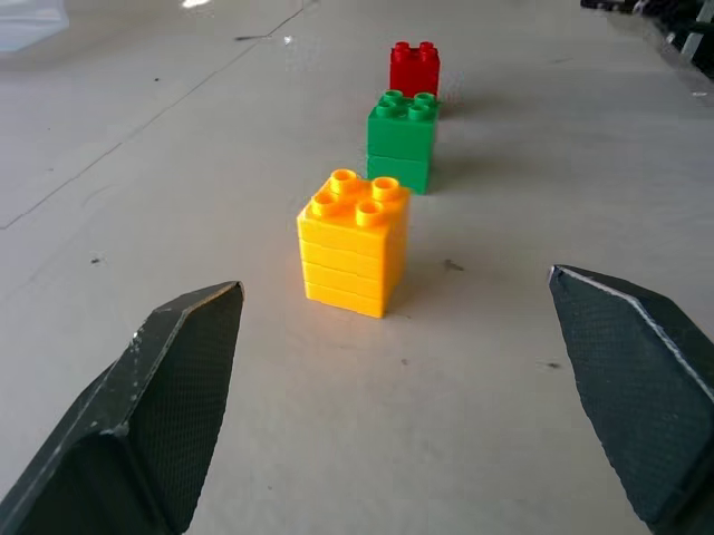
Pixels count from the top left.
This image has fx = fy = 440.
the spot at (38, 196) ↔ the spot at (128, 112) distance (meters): 0.10
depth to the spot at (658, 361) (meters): 0.07
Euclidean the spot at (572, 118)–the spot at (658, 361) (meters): 0.25
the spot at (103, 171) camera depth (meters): 0.22
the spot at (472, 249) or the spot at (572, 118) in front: spot at (472, 249)
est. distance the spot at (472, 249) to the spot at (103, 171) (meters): 0.19
